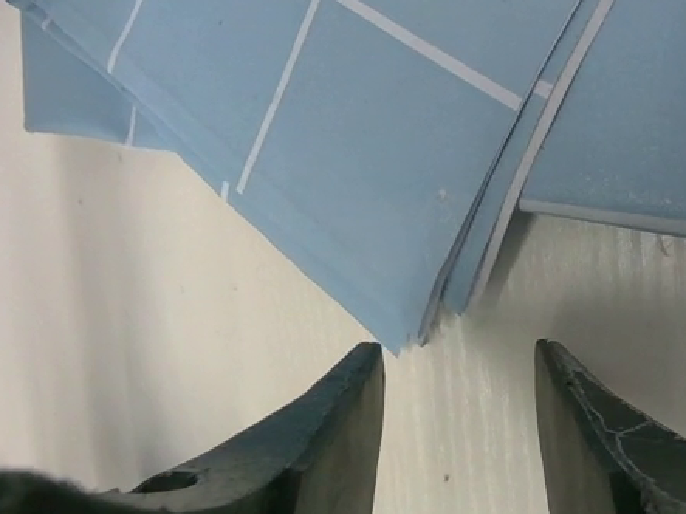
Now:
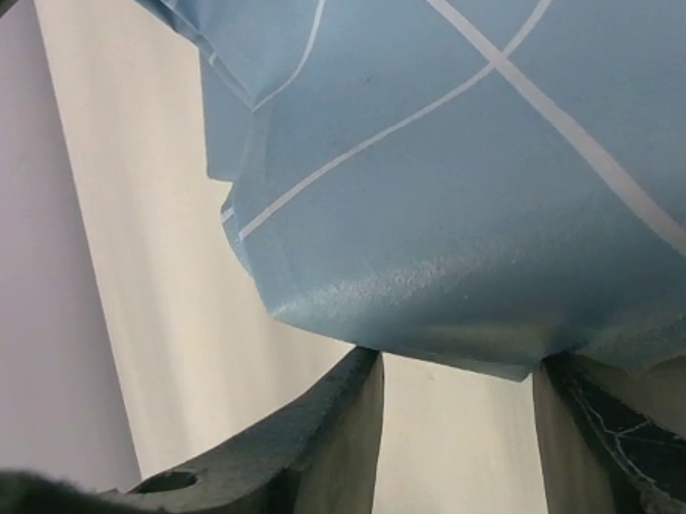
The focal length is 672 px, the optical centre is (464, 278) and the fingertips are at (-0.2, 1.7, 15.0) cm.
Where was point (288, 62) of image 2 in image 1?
[122, 16]
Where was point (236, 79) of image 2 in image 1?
[73, 40]
